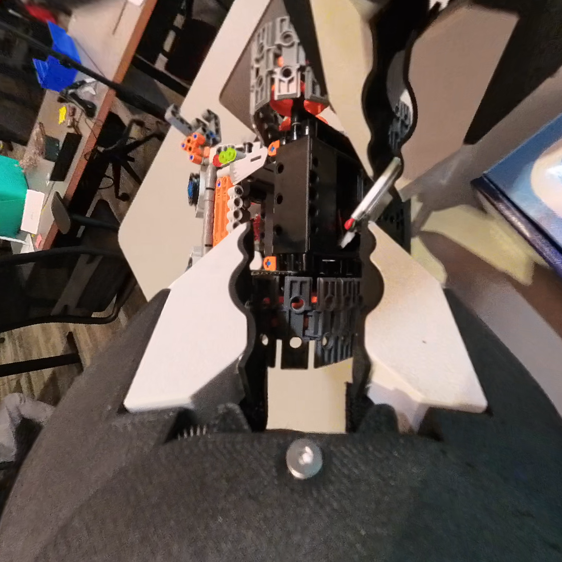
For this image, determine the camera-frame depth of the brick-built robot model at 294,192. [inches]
5.4 inches
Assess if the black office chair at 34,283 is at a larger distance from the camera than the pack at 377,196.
yes
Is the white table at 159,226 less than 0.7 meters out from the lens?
yes
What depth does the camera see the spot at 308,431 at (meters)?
0.268 meters
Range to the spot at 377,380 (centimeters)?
6.9 centimeters
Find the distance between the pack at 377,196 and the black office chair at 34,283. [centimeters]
153.9 centimeters
